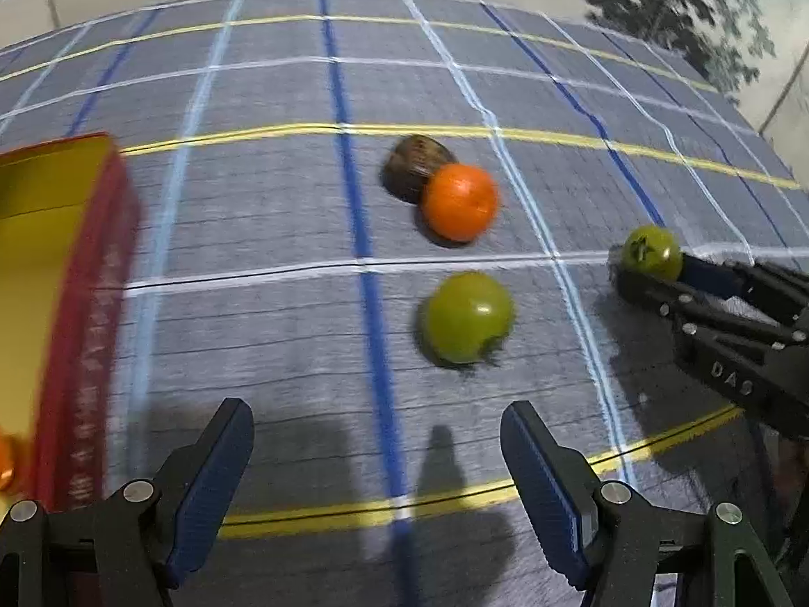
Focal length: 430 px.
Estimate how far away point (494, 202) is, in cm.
19.8
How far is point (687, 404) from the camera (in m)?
0.173
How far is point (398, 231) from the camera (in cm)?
21.4
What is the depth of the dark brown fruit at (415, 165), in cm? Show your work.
Actual span ≈ 3.8 cm
Edges: (390, 194), (436, 141)
Span in the image = √((436 − 390)² + (194 − 141)²) = 70 px
Depth = focal length × actual span / span in the image = 430 × 3.8 / 70 = 23.3 cm
